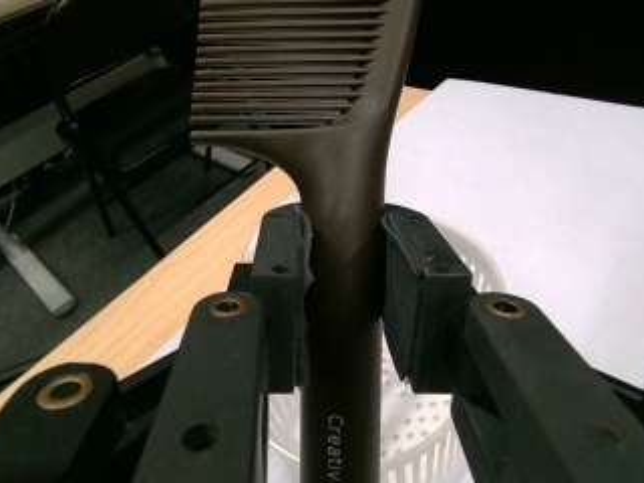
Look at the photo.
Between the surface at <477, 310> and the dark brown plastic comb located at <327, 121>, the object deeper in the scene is the dark brown plastic comb located at <327, 121>.
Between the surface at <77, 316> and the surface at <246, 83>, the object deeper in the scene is the surface at <77, 316>.
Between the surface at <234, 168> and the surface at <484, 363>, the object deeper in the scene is the surface at <234, 168>.
